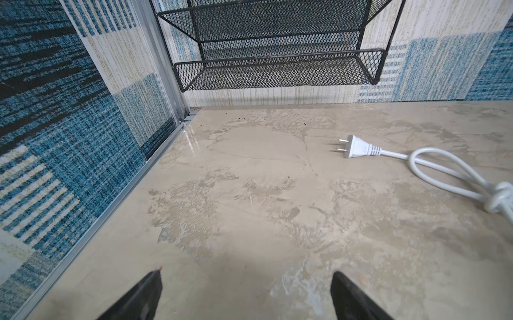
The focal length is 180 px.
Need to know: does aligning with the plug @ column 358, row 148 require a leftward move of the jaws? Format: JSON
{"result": false}
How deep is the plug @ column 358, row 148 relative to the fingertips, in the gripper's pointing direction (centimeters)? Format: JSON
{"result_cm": 19.8}
